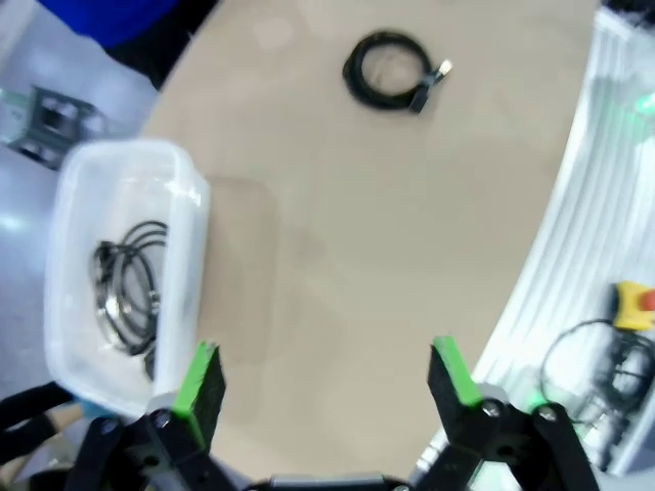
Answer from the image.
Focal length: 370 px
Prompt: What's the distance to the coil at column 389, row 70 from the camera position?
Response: 47.2cm

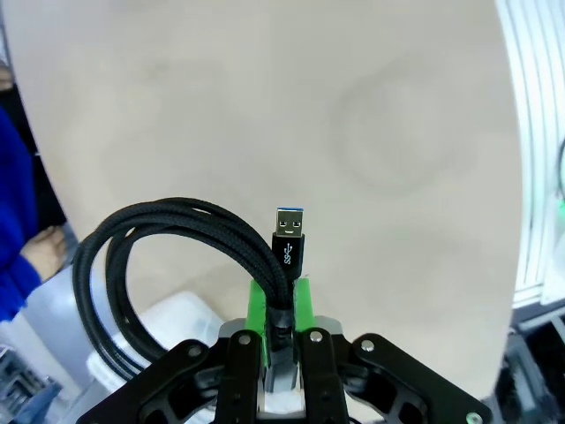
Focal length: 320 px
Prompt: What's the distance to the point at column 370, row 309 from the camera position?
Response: 38.7cm

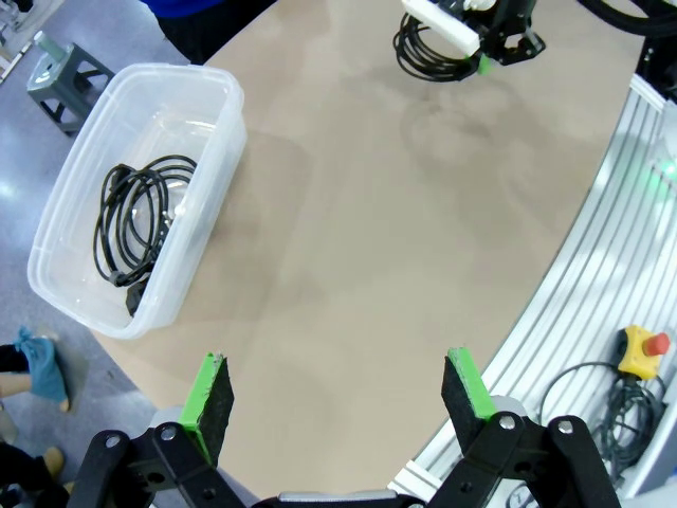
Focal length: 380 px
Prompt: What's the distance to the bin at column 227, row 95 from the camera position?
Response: 40.6cm

